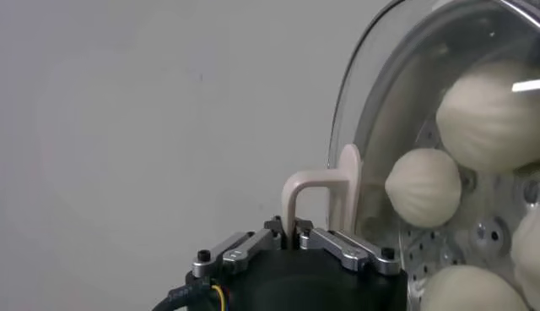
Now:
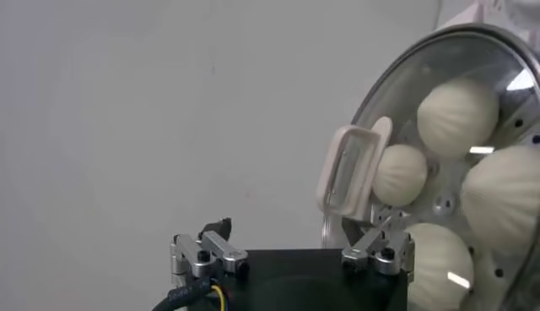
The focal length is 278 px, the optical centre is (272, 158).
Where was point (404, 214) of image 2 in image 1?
[436, 233]
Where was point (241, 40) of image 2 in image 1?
[227, 37]
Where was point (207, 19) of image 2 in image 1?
[186, 21]
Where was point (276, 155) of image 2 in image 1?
[286, 159]
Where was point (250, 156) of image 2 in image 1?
[258, 166]
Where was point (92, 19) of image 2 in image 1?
[68, 50]
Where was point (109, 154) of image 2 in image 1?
[113, 187]
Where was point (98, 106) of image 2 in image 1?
[93, 140]
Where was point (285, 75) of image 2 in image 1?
[283, 68]
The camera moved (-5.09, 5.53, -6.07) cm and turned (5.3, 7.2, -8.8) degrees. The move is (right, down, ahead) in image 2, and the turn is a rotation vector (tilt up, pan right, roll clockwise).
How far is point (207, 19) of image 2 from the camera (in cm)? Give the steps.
Match in image 1: (186, 21)
Lens distortion: small
With the camera's turn undone = (186, 21) rotated by (-5.3, -7.2, 8.8) degrees = (171, 33)
Parallax in x = 171 - 207 = -36 px
Pixels from centre = 171 - 272 = -101 px
Depth = (focal length * move right - pixels from centre * move ahead) / parallax = (278 * (-5.09) - (-101) * (-6.07)) / (-36) = (-1415.02 - 613.07) / (-36) = -2028.09 / (-36) = 56.3 cm
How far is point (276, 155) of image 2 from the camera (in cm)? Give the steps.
Match in image 1: (286, 159)
Lens distortion: small
With the camera's turn undone = (286, 159) rotated by (-5.3, -7.2, 8.8) degrees = (249, 184)
Parallax in y = 184 - 155 = 29 px
Pixels from centre = 184 - 158 = 26 px
Depth = (focal length * move down - pixels from centre * move ahead) / parallax = (278 * 5.53 - 26 * (-6.07)) / 29 = (1537.34 - (-157.82)) / 29 = 1695.16 / 29 = 58.5 cm
